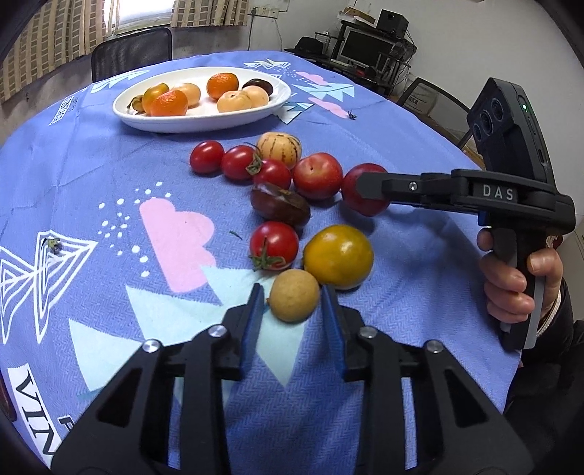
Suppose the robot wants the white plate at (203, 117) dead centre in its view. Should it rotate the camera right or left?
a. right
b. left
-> b
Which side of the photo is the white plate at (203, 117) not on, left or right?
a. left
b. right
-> b
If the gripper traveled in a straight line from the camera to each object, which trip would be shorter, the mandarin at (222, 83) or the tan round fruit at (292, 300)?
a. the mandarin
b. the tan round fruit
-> b
